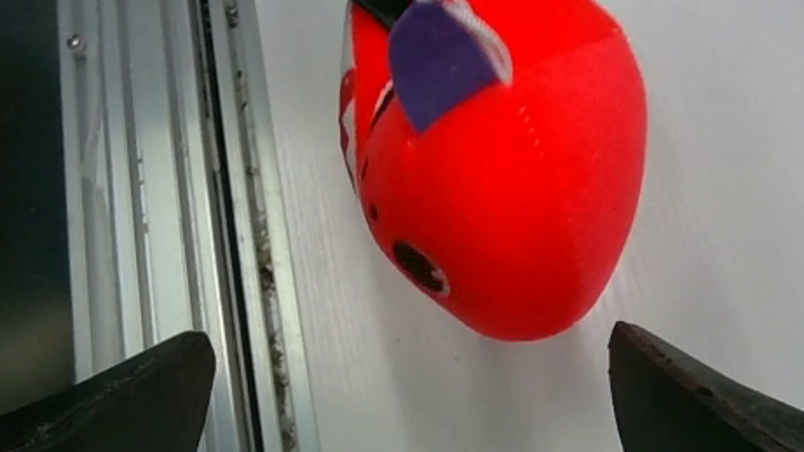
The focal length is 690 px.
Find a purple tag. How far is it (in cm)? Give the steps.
Location: (445, 61)
Edges: (401, 18), (458, 102)
Size in the image = sqrt((458 - 401)^2 + (102 - 18)^2) = 102 px
Actual size ≈ 2.7 cm
Depth = focal length * actual size / size in the image = 690 * 2.7 / 102 = 18.3 cm
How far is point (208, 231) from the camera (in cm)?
39.3
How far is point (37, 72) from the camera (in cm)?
43.9
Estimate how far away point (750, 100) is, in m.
0.37
